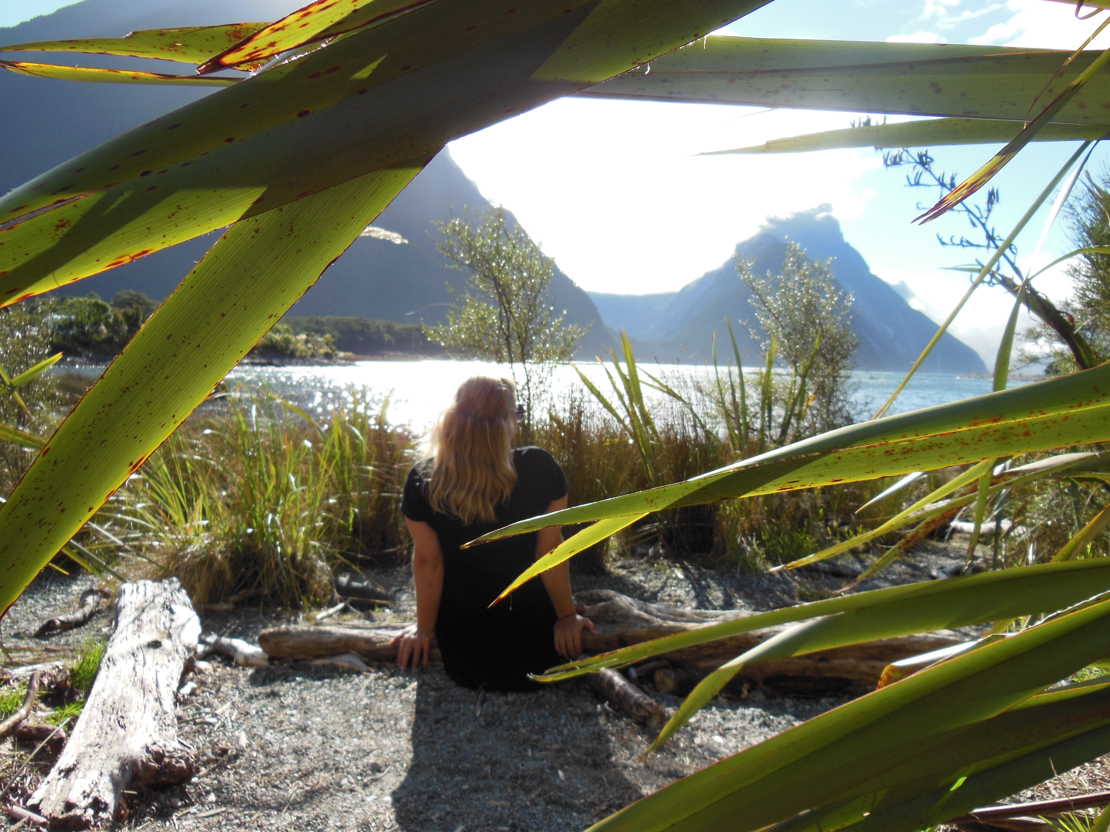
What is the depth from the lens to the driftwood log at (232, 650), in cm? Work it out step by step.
Edge pixels: (197, 644), (268, 656)
Actual size across the view ≈ 22.2 cm
Size in the image = sqrt((268 - 197)^2 + (656 - 644)^2) = 72 px
Focal length ≈ 800 px
Depth = focal length * actual size / size in the image = 800 * 22.2 / 72 = 246.7 cm
